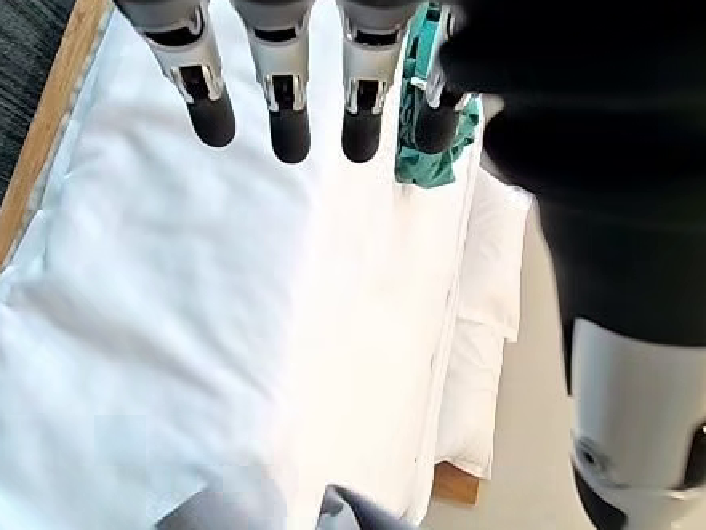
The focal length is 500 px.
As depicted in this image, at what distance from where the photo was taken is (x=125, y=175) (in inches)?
15.84

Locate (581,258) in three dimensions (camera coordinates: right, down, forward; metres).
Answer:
(0.030, -0.001, 0.066)

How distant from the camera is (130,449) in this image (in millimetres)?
345

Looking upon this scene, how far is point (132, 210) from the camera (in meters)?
0.39

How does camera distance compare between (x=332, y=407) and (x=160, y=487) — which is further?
(x=332, y=407)

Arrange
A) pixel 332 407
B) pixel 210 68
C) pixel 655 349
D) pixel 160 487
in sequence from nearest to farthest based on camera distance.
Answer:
pixel 655 349
pixel 210 68
pixel 160 487
pixel 332 407

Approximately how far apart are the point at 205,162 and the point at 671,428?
0.38 meters

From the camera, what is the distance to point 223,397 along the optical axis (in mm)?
354

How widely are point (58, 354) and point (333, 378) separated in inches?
7.95

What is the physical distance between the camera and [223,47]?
1.382ft

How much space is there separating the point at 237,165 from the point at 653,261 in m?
0.37

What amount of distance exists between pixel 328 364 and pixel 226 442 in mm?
90

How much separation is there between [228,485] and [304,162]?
0.24 metres

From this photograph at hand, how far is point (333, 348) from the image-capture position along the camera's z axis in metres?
0.38

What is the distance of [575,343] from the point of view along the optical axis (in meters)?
0.07

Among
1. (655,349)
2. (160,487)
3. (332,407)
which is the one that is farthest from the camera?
(332,407)

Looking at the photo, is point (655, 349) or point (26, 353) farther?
point (26, 353)

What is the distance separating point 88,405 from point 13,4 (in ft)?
2.04

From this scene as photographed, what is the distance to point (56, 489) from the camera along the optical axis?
0.34 meters

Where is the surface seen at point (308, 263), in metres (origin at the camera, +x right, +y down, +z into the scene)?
(-0.034, -0.001, 0.379)

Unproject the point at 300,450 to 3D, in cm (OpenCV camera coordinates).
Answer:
(-3.8, 13.3, 36.0)

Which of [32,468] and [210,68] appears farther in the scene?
[32,468]

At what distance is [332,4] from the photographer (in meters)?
0.43
